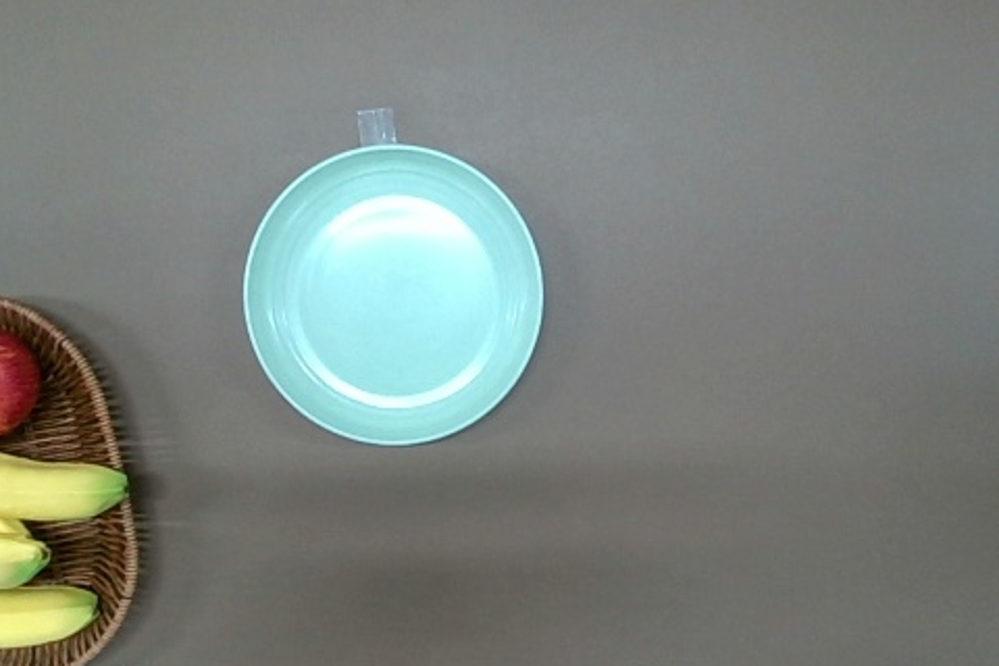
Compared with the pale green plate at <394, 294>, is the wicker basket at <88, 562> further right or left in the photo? Left.
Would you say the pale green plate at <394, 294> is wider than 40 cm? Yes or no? No.
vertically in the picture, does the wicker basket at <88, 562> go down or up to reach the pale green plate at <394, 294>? Up.
